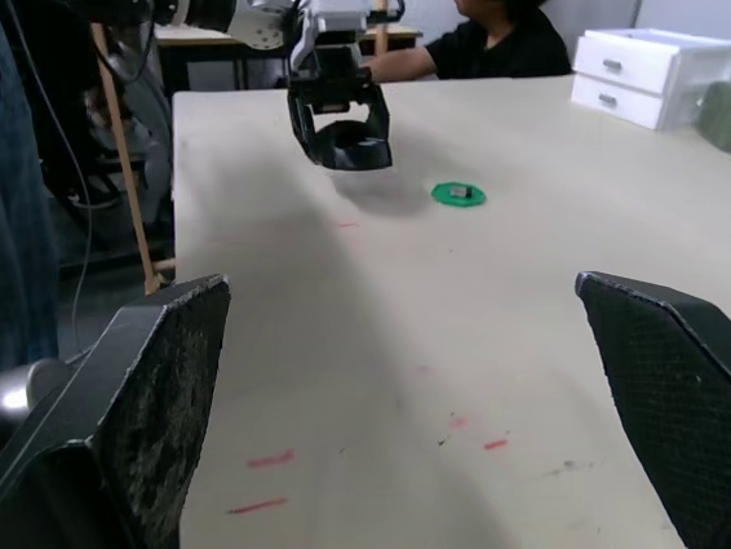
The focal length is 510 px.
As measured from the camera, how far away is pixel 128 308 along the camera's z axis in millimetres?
72

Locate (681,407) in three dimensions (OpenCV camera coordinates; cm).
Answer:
(4.4, 1.9, 7.2)

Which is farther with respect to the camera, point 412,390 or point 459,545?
point 412,390

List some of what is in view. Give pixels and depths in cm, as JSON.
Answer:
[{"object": "green disc", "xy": [459, 195], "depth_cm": 45.6}]

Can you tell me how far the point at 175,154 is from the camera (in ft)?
1.801

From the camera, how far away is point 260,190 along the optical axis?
466 mm

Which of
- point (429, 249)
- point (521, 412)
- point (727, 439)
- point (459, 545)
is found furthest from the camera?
point (429, 249)

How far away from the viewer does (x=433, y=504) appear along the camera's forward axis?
205 millimetres

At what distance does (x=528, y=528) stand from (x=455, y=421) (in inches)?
2.21

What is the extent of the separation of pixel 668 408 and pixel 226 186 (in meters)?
0.447

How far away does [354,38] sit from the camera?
420 mm

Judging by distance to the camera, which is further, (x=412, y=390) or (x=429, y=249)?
(x=429, y=249)

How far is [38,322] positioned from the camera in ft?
2.708

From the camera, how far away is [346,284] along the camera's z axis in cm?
33.6

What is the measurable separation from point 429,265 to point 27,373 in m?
0.321

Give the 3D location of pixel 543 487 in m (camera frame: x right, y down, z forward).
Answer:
(0.073, 0.087, 0.212)

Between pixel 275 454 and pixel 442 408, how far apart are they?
81mm

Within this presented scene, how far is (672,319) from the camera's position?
73mm
